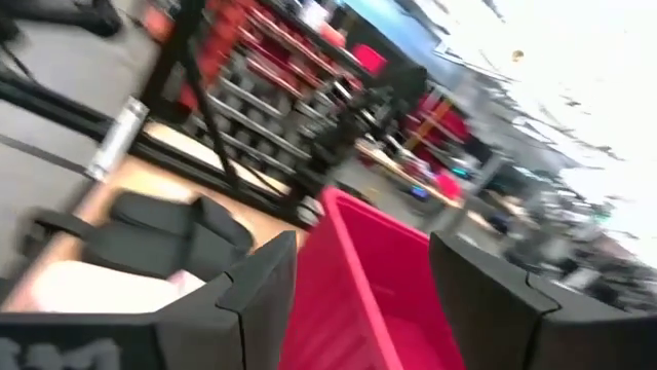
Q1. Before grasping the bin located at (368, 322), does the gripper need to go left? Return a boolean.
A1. false

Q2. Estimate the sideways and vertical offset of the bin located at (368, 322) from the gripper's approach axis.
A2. It's 2.6 cm to the right and 17.6 cm down.

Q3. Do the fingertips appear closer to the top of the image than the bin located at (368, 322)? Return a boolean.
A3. True.

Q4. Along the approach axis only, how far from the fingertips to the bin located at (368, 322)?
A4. Looks like 15.5 cm.

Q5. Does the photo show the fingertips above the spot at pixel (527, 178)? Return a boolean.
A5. False.

